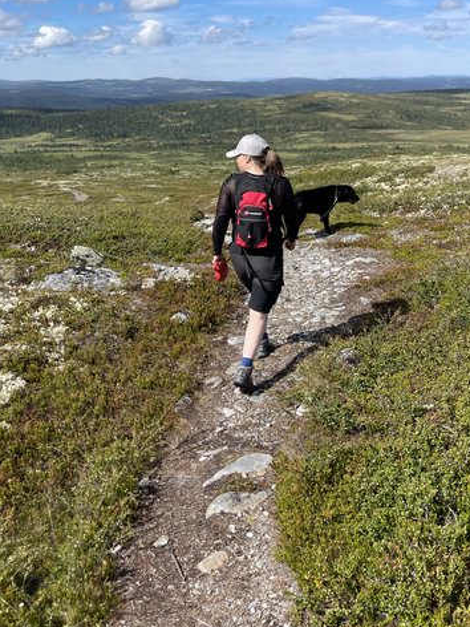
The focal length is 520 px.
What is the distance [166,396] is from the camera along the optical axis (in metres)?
9.41

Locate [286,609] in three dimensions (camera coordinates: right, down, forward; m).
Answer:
(0.50, 2.80, 5.17)

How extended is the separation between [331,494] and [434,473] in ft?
4.01

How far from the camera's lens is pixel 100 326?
1149 centimetres

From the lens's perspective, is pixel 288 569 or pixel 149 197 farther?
pixel 149 197

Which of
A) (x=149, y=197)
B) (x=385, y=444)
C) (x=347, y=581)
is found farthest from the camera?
(x=149, y=197)

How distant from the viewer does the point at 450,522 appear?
17.7 ft

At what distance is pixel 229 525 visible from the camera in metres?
6.36

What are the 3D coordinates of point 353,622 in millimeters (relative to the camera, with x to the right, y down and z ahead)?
(1066, 2737, 4819)

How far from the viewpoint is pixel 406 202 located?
87.6 ft

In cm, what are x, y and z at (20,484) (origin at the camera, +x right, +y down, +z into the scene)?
(-284, 225, 720)

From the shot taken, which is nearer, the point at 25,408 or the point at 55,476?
the point at 55,476

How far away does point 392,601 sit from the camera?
486 centimetres

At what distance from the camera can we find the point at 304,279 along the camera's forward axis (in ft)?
51.8

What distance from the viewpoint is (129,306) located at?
41.9ft

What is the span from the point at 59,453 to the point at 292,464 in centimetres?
350

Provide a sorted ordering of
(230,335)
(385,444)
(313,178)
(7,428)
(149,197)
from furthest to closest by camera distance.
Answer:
(149,197) > (313,178) > (230,335) > (7,428) > (385,444)

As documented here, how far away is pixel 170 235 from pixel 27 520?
14.9 metres

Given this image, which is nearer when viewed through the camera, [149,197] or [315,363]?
[315,363]

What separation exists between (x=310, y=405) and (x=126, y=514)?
3174mm

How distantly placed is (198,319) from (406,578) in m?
8.11

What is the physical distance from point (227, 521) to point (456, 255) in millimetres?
12190

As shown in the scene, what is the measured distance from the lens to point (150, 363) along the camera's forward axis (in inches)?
413
